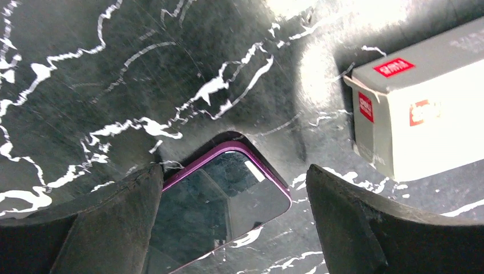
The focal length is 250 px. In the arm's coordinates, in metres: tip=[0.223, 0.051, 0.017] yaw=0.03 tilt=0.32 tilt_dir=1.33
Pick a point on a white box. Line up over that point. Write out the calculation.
White box: pixel (422, 125)
Where the gripper would land: (233, 168)
Gap right in the image ~ 0.078 m
Gap up in the image ~ 0.046 m
Image right, in the arm's axes = (cos(yaw), sin(yaw)) = (cos(0.03), sin(0.03)) = (1.000, 0.030)
Image up, in the arm's axes = (-sin(yaw), cos(yaw)) = (-0.030, 1.000)
Move = gap right * image right + gap up * image up = 0.078 * (1.000, 0.030) + 0.046 * (-0.030, 1.000) = (0.077, 0.048) m
Target = tip + move = (0.223, 0.051) + (0.077, 0.048) = (0.300, 0.099) m
Distance to move = sqrt(0.077**2 + 0.048**2) = 0.091 m
Already lined up (within 0.02 m)? 0.091 >= 0.02, so no
